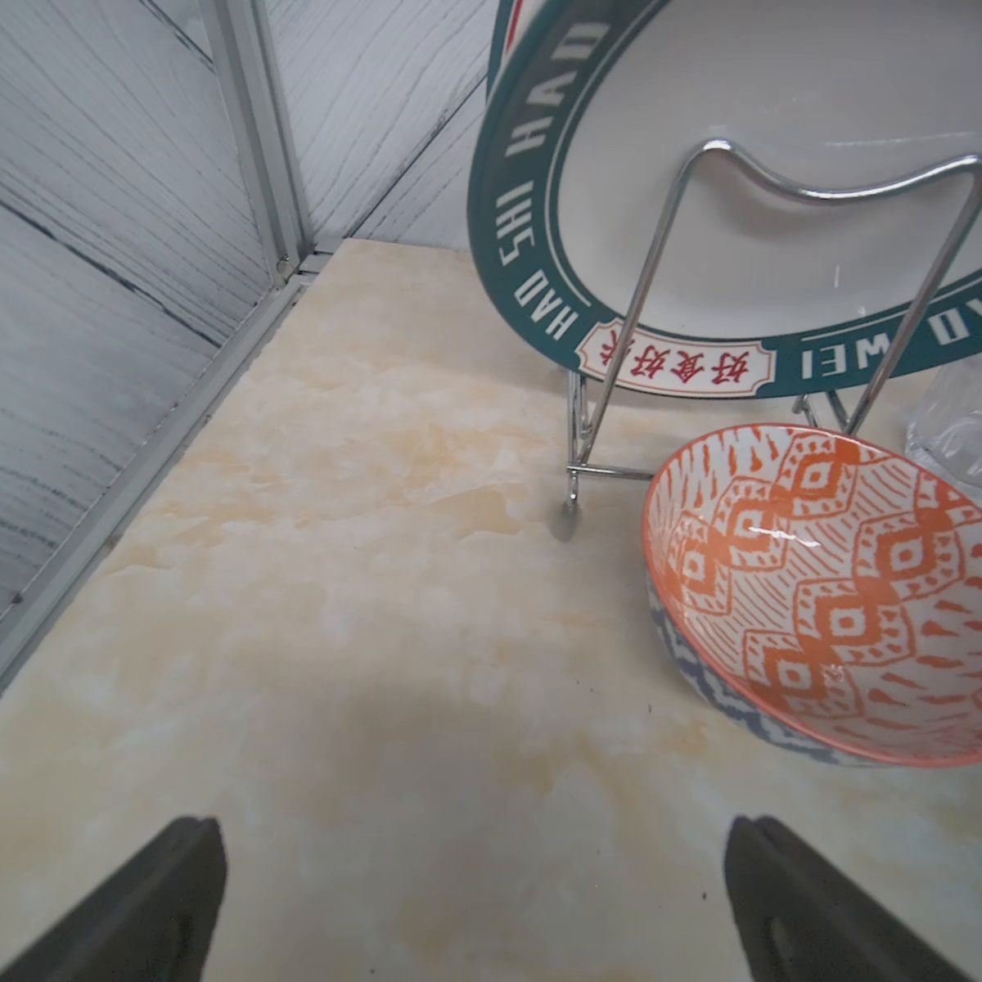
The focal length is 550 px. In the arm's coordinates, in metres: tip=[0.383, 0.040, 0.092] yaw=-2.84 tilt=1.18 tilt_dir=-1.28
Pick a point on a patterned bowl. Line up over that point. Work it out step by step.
Patterned bowl: at (850, 608)
Spot straight below the gripper: (454, 911)
Offset right in the picture ≈ 0.147 m
Offset up in the picture ≈ 0.086 m
Picture right, in the arm's axes = (cos(yaw), sin(yaw)) = (cos(-2.84), sin(-2.84)) = (-0.955, -0.297)
Picture up, in the arm's axes = (-sin(yaw), cos(yaw)) = (0.297, -0.955)
Move = offset right × picture right + offset up × picture up = 0.147 × (-0.955, -0.297) + 0.086 × (0.297, -0.955) = (-0.115, -0.126) m
New position = tip + move = (0.383, 0.040) + (-0.115, -0.126) = (0.268, -0.086) m
Length of the move = √((-0.115)² + (-0.126)²) = 0.171 m
Lined up already (within 0.02 m)? 0.171 ≥ 0.02, so no
